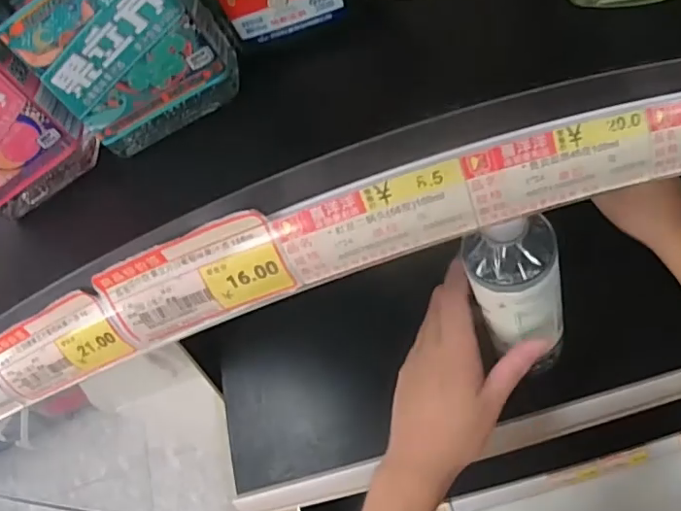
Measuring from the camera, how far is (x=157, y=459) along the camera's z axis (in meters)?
2.151

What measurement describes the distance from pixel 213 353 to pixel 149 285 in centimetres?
43.5

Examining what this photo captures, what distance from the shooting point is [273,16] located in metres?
0.240

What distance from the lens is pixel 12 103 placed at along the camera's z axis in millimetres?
229

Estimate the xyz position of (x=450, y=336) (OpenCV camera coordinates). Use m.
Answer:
(0.078, 0.057, 0.416)

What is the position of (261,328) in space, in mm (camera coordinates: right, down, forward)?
(-82, 74, 615)

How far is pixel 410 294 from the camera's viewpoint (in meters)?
0.574

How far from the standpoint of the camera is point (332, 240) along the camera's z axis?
0.654ft

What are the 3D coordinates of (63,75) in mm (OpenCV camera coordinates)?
(-113, -77, 216)

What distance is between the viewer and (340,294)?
1.961ft

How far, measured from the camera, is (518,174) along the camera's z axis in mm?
185

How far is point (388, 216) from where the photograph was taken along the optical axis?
0.638 feet

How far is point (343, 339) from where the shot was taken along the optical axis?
58.3 cm
